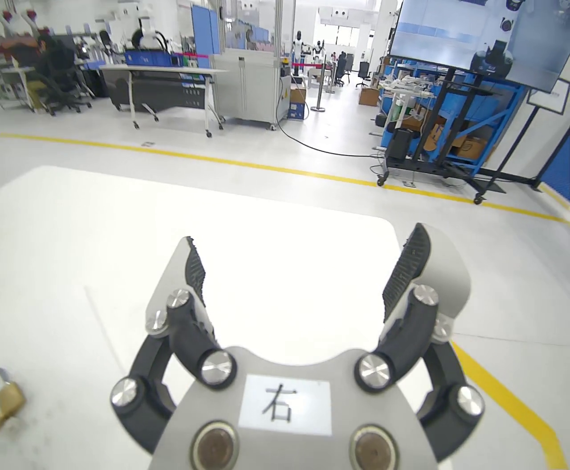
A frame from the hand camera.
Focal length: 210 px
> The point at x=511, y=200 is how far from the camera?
208 cm
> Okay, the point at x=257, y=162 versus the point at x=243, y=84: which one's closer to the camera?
the point at x=257, y=162
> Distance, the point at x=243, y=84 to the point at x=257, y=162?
136 cm
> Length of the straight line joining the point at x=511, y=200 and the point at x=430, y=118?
123 cm
